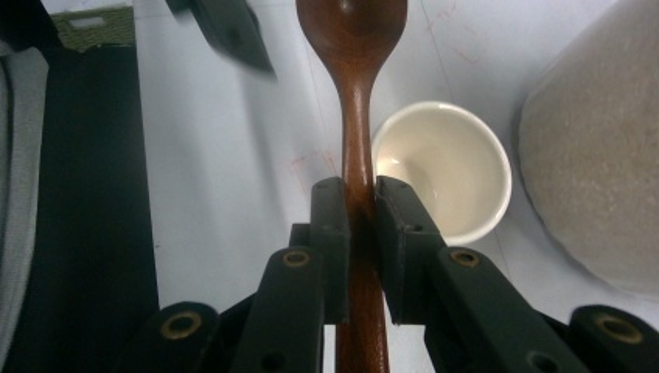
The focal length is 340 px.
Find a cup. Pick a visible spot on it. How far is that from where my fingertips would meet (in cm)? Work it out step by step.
Where the fingertips would meet: pixel (355, 212), depth ≈ 11.2 cm
Cup: pixel (443, 167), depth ≈ 18.4 cm
Ahead = object depth − fingertip depth = 18.4 − 11.2 = 7.2 cm
Right of the fingertips ≈ 5.4 cm
Down from the fingertips ≈ -1.9 cm
Straight-line distance = √(ahead² + right² + down²) = √(7.2² + 5.4² + (-1.9)²) = 9.2 cm
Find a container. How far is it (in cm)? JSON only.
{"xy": [597, 156], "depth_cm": 14.9}
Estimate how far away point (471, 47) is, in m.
0.24
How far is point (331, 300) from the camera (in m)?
0.08
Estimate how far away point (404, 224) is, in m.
0.08
